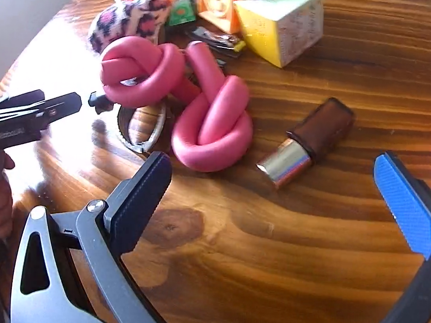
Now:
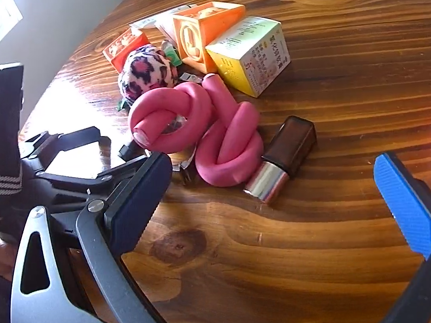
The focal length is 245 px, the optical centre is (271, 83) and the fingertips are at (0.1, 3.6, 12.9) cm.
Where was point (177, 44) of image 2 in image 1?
out of view
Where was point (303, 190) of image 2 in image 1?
[324, 180]
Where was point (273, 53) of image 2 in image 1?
[309, 23]
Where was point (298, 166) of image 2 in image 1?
[325, 153]
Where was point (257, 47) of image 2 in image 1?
[296, 12]
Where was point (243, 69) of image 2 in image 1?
[277, 33]
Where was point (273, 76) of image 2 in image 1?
[302, 48]
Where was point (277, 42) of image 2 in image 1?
[316, 12]
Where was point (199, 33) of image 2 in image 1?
out of view
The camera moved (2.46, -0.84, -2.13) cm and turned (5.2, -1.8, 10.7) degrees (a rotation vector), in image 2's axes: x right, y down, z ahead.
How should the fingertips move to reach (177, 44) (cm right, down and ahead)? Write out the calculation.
Same point in image 1: out of view, so can't triangulate
Depth ≈ 23.7 cm
Right of the camera ≈ -9.8 cm
Down from the camera ≈ -4.1 cm
From the fingertips = (right, down, depth) − fingertips = (-9.8, -4.1, 23.7) − (0.1, 3.6, 12.9) = (-9.9, -7.7, 10.8) cm
If I closed now, would that point be between the fingertips? no
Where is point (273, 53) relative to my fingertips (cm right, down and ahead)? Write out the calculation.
Same point in image 1: (309, 23)
Lens distortion: small
Without the rotation = (309, 23) rotated by (-5.2, 1.8, -10.7) degrees = (306, 39)
Shift in x = 306 − 273 = 33 px
Pixels from centre = 306 − 271 = 35 px
Depth = (focal length × move right − pixels from centre × move ahead) ÷ shift = (245 × 2.46 − 35 × (-2.13)) ÷ 33 = (602.7 − (-74.55)) ÷ 33 = 677.25 ÷ 33 = 20.5 cm
Right of the camera = (x − centre x) × depth ÷ focal length = (273 − 271) × 20.5 ÷ 245 = 0.2 cm
Down from the camera = (y − centre y) × depth ÷ focal length = (53 − 83) × 20.5 ÷ 245 = -2.5 cm
From the fingertips = (right, down, depth) − fingertips = (0.2, -2.5, 20.5) − (0.1, 3.6, 12.9) = (0.1, -6.1, 7.6) cm
If I closed now, would that point be between the fingertips? no
